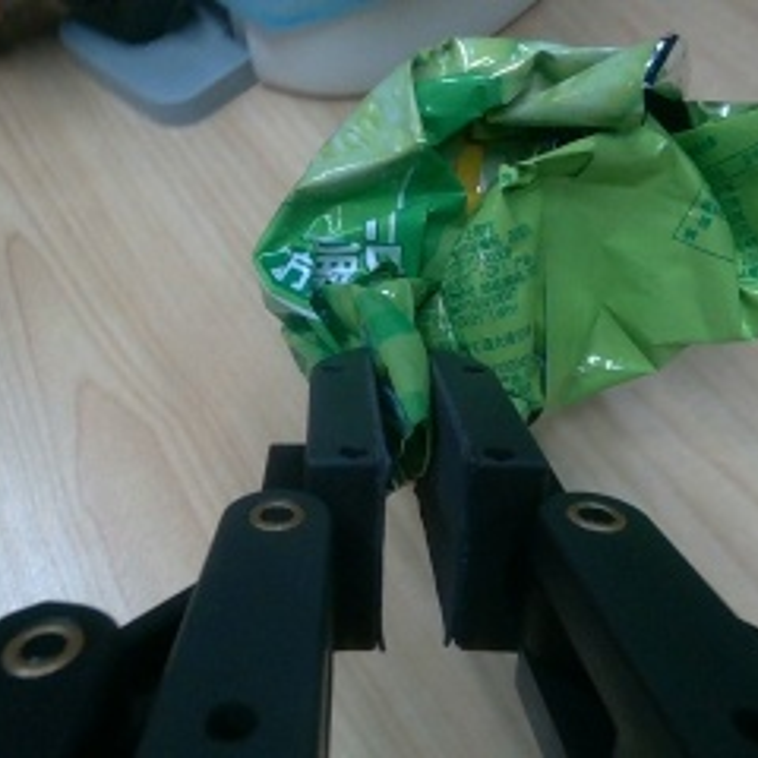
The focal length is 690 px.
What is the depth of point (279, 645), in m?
0.055
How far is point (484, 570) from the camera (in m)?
0.079
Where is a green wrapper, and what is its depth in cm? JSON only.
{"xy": [557, 222], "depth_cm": 12.1}
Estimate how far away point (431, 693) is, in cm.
14.4
